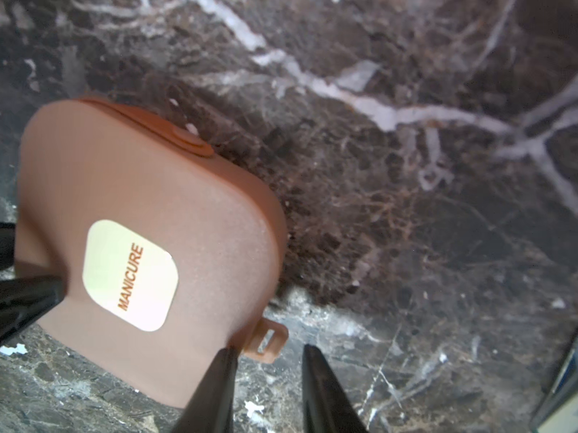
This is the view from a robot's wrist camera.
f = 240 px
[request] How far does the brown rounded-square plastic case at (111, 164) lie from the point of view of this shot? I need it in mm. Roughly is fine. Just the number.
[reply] 84
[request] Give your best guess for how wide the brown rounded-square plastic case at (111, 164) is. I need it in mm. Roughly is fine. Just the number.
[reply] 121
